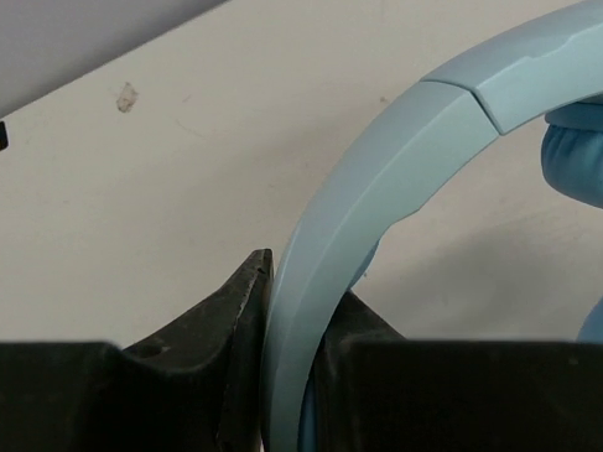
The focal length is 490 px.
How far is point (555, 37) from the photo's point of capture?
0.251 ft

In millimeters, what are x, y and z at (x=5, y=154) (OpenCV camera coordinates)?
(-326, -79, 536)

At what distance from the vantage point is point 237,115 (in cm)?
46.1

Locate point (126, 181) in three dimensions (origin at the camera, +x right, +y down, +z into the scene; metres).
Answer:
(-0.174, -0.045, 0.486)

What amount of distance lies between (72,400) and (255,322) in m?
0.067

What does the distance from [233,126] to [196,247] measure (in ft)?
0.388

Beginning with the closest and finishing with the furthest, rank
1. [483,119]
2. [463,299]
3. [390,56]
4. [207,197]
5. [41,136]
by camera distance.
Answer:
[483,119], [463,299], [390,56], [207,197], [41,136]

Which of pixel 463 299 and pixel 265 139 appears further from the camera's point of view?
pixel 265 139

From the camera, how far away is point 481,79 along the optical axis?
77 millimetres

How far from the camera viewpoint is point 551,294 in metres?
0.365

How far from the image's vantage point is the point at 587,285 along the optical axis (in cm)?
35.9

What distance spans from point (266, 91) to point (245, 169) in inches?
3.03

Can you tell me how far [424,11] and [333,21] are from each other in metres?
0.083

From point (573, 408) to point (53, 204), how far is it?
551mm

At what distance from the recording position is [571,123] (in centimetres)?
10.4

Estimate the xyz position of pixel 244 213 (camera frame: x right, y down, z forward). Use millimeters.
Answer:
(-52, -12, 445)

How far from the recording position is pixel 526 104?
3.04 inches

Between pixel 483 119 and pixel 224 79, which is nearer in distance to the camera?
pixel 483 119

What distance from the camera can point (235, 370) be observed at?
79mm

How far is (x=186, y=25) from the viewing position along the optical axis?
0.492m

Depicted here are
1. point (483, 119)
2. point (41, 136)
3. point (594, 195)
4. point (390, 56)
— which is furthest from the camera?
point (41, 136)

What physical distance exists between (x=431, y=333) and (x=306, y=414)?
0.314 metres

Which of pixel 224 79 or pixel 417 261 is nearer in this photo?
pixel 417 261
